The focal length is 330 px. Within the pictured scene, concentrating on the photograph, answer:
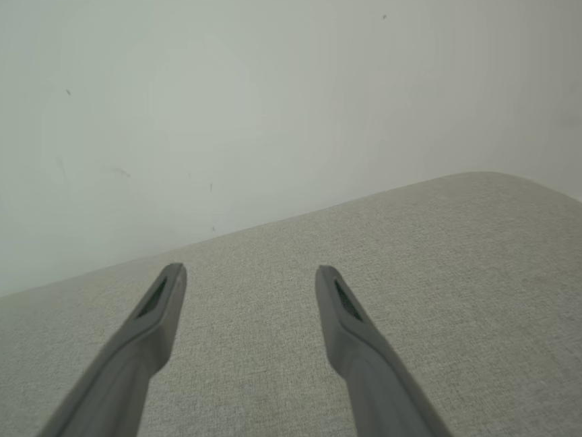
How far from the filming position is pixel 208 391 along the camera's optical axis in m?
0.215

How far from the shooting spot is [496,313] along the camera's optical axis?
9.28 inches

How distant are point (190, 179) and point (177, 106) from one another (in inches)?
5.55

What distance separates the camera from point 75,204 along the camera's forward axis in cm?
63.8

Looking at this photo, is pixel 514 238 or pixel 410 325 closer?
pixel 410 325

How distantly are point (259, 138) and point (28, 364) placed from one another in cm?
49.2

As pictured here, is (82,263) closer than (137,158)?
No

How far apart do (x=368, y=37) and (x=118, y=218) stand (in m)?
0.584

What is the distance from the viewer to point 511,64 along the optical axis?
644mm

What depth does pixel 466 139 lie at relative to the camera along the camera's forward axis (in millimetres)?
699

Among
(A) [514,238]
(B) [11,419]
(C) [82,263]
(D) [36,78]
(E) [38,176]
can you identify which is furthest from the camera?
(C) [82,263]

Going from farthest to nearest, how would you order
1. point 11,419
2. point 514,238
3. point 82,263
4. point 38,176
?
point 82,263
point 38,176
point 514,238
point 11,419

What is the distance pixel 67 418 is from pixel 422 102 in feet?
2.317

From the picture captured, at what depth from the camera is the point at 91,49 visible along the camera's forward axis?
1.715 feet

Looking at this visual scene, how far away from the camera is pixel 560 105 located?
0.696 m

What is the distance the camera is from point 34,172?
59.7 centimetres

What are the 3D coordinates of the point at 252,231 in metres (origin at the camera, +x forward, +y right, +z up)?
(0.424, -0.049, -0.017)

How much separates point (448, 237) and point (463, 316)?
0.103 m

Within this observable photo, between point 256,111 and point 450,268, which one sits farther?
point 256,111

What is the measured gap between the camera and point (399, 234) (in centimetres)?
34.3

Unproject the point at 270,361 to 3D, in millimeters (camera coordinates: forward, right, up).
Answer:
(229, -15, -100)

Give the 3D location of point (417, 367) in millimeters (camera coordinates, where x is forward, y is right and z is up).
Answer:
(210, 77, -91)

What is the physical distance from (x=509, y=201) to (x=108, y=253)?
2.360 ft
